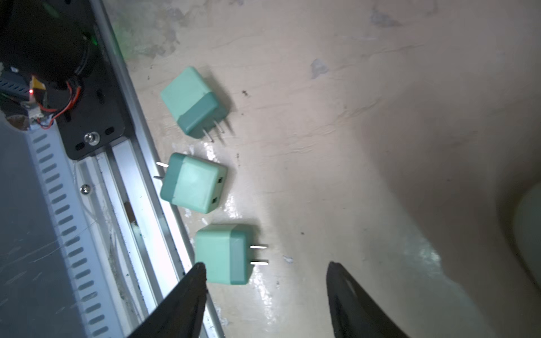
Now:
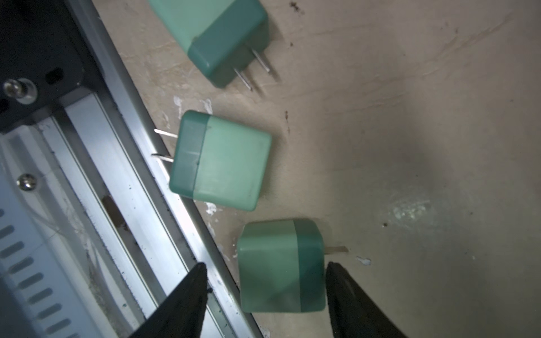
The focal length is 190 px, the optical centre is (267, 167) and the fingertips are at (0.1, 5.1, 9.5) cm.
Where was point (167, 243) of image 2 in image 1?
[159, 235]
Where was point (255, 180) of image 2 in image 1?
[207, 194]
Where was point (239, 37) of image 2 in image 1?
[203, 115]
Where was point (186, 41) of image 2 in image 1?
[176, 116]
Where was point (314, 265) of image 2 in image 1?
[239, 252]
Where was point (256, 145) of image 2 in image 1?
[209, 174]
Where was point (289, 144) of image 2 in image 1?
[239, 174]
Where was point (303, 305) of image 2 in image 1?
[231, 279]
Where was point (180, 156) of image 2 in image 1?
[167, 178]
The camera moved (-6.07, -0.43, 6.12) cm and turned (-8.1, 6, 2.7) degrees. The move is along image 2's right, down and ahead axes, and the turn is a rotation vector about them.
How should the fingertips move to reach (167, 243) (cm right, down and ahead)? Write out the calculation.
In image 1: (159, 235)
Lens distortion: small
With the camera's turn undone = (159, 235) rotated by (8.1, -6, -2.7) degrees = (139, 215)
Shift in x = 139 - 167 = -28 px
Pixels from centre = 139 - 267 = -128 px
Depth = (focal length * move right - pixels from centre * move ahead) / shift = (190 * (-6.07) - (-128) * 6.12) / (-28) = (-1153.3 - (-783.36)) / (-28) = -369.94 / (-28) = 13.2 cm
Right of the camera ≈ -7.0 cm
Down from the camera ≈ 4.9 cm
Offset = (right, down, depth) - fingertips = (-7.0, 4.9, 13.2) - (0.1, 5.1, 9.5) = (-7.1, -0.2, 3.7) cm
Between the fingers? no
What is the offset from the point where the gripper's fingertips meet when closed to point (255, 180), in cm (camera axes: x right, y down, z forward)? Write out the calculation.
In image 1: (207, 194)
Lens distortion: small
With the camera's turn undone = (207, 194) rotated by (8.1, -6, -2.7) degrees = (186, 171)
Shift in x = 186 - 255 = -69 px
Pixels from centre = 186 - 267 = -81 px
Depth = (focal length * move right - pixels from centre * move ahead) / shift = (190 * (-6.07) - (-81) * 6.12) / (-69) = (-1153.3 - (-495.72)) / (-69) = -657.58 / (-69) = 9.5 cm
Right of the camera = (x - centre x) * depth / focal length = (255 - 267) * 9.5 / 190 = -0.6 cm
Down from the camera = (y - centre y) * depth / focal length = (180 - 167) * 9.5 / 190 = 0.7 cm
Offset = (right, down, depth) - fingertips = (-0.6, 0.7, 9.5) - (0.1, 5.1, 9.5) = (-0.7, -4.4, 0.0) cm
Between the fingers? no
